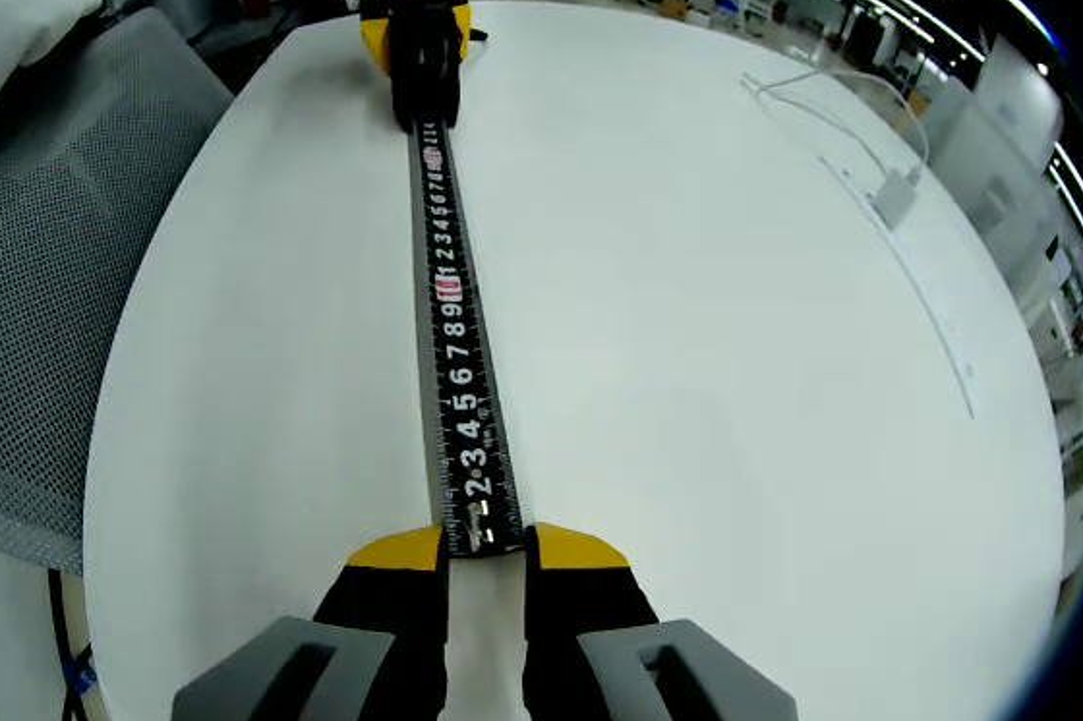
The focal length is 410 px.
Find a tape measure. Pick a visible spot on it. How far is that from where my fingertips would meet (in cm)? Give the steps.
Where the fingertips would meet: at (500, 509), depth ~ 12.5 cm
Tape measure: at (465, 426), depth ~ 13.7 cm
Forward = object depth - fingertip depth = 13.7 - 12.5 = 1.2 cm
Right of the fingertips ~ -1.2 cm
Down from the fingertips ~ -2.6 cm
Straight-line distance = sqrt(forward**2 + right**2 + down**2) = sqrt(1.2**2 + (-1.2)**2 + (-2.6)**2) = 3.1 cm
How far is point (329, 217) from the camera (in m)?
0.200
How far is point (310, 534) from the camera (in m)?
0.121
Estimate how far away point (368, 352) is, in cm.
15.9
